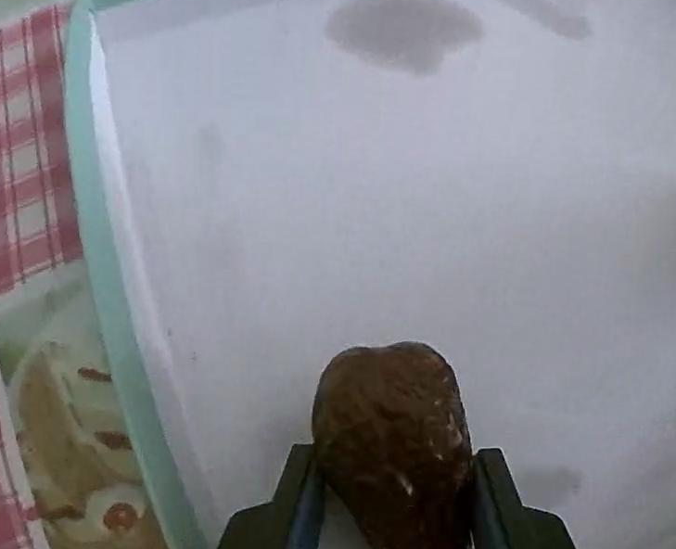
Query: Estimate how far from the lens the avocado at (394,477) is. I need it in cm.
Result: Approximately 9.7 cm
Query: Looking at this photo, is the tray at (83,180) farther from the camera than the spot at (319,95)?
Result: No
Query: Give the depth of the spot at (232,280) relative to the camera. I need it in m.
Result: Approximately 0.147 m
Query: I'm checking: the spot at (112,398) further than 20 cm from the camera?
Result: No
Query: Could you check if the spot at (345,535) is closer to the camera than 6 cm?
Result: No
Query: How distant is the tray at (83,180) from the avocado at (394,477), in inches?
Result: Approximately 3.8 in
